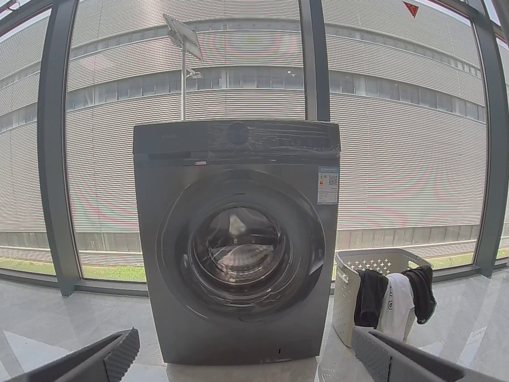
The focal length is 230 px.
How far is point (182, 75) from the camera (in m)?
1.063
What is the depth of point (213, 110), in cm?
110.4
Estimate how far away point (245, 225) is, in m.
0.655
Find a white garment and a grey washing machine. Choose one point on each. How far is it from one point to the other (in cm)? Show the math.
White garment: at (399, 303), depth ~ 67.7 cm
Grey washing machine: at (237, 201), depth ~ 63.3 cm
Gap across the image ~ 67.6 cm
Depth gap = 67.7 - 63.3 = 4.4 cm
Total distance = sqrt(gap across the image**2 + depth gap**2) = sqrt(67.6**2 + 4.4**2) = 67.7 cm
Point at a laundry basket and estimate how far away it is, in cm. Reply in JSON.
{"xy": [385, 261], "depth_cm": 96.1}
